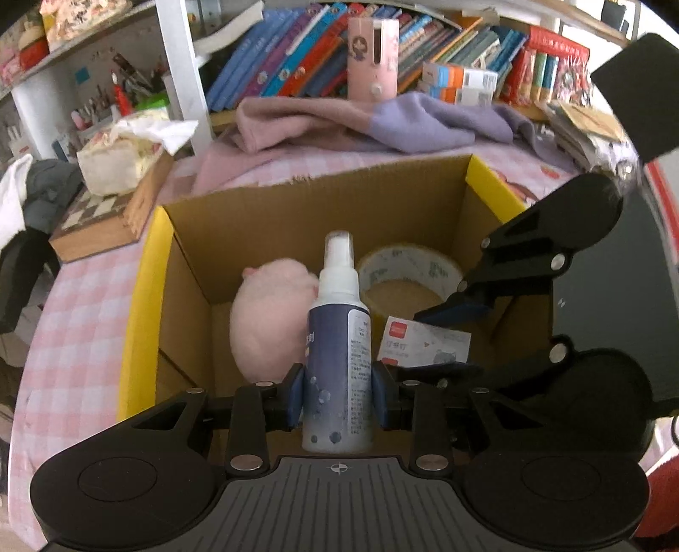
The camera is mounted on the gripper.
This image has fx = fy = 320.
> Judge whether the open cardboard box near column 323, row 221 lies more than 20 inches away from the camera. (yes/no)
No
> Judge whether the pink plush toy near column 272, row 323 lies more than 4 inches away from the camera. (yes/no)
Yes
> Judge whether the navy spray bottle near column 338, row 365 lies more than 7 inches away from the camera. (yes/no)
No
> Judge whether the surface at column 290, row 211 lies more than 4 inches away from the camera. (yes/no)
Yes
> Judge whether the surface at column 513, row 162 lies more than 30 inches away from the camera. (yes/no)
No
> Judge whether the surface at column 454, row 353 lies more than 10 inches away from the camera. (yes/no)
No
